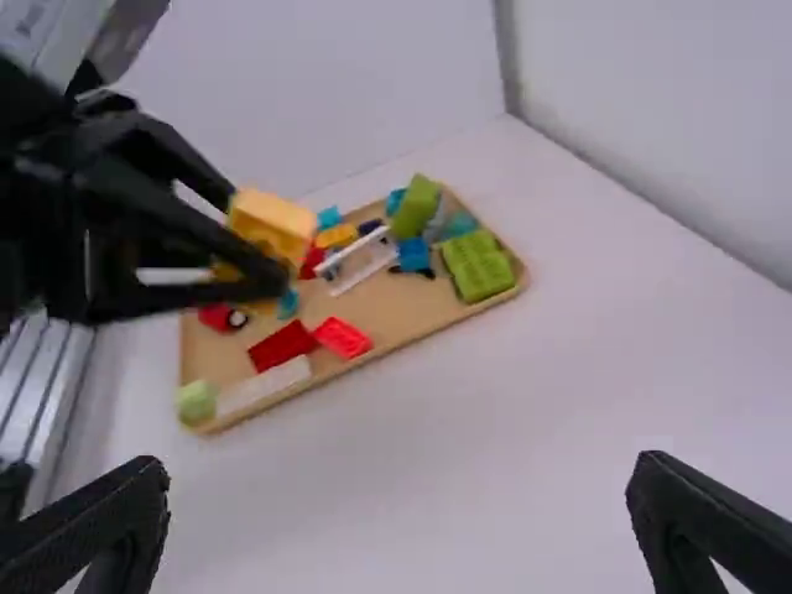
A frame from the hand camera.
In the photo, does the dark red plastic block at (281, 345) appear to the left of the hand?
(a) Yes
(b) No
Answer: (a)
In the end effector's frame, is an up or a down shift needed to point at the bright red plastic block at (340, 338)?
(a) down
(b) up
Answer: (a)
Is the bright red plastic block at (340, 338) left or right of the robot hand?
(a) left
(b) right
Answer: (a)
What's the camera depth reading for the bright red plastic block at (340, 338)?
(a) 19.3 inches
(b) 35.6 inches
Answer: (a)
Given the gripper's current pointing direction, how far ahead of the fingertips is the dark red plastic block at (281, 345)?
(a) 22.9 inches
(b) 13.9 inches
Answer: (b)
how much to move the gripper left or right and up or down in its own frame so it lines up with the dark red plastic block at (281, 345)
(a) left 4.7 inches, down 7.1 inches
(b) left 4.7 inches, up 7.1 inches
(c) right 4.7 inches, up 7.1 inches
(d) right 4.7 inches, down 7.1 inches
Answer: (a)
